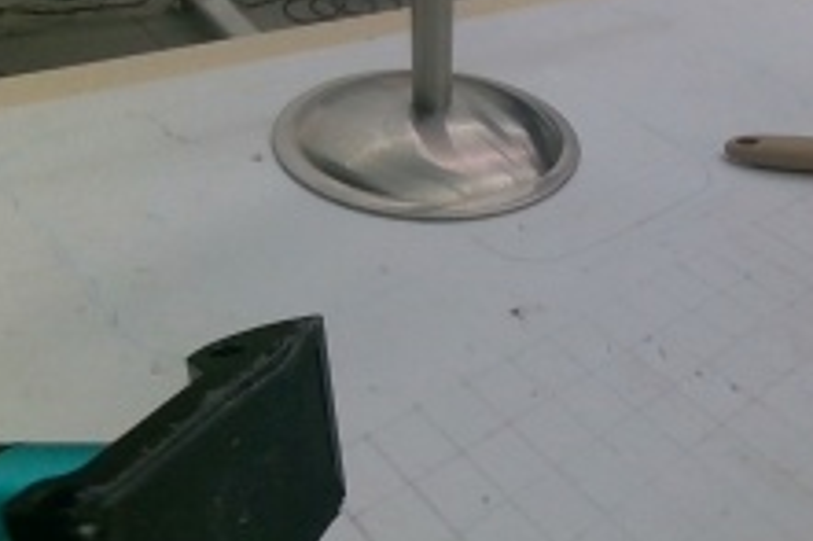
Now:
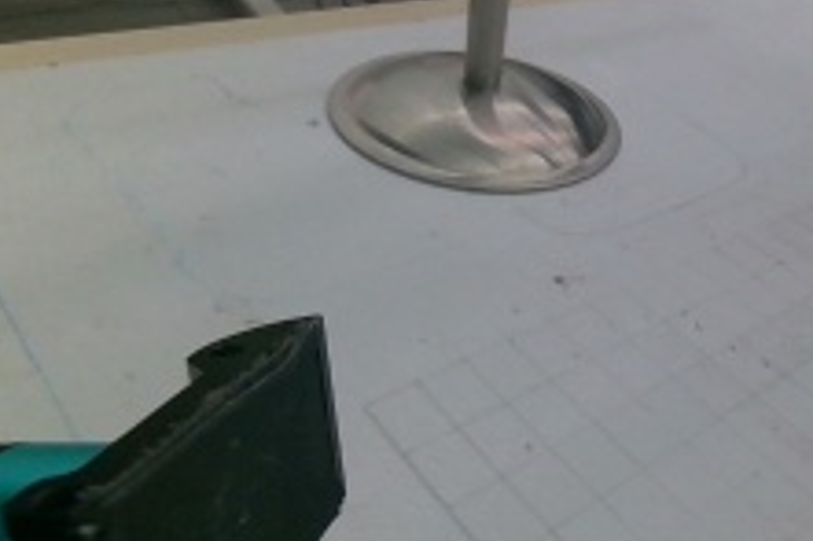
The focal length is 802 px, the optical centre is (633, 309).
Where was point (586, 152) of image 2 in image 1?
[544, 170]
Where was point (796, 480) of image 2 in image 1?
[767, 514]
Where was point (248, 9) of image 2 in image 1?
[213, 22]
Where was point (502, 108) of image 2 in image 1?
[455, 129]
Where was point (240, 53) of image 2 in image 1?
[181, 86]
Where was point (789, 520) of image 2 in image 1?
out of view
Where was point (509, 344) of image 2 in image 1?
[464, 386]
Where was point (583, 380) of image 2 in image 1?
[542, 421]
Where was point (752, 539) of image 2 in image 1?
out of view
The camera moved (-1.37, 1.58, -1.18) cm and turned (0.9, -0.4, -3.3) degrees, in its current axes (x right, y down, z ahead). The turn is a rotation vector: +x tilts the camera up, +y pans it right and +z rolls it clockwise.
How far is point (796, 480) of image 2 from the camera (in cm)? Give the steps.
Match in image 1: (767, 514)
Lens distortion: small
Without the rotation = (767, 514) rotated by (-0.9, 0.4, 3.3) degrees = (761, 535)
Parallax in y = 535 - 480 = 55 px
Pixels from centre = 535 - 309 = 226 px
Depth = (focal length * move down - pixels from centre * move ahead) / parallax = (802 * 1.58 - 226 * (-1.18)) / 55 = (1267.16 - (-266.68)) / 55 = 1533.84 / 55 = 27.9 cm
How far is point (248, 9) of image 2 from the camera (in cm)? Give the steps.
Match in image 1: (213, 22)
Lens distortion: small
Without the rotation = (213, 22) rotated by (-0.9, 0.4, 3.3) degrees = (239, 14)
Parallax in x = 239 - 248 = -9 px, too small to triangulate
Depth by eye ≈ 179.8 cm
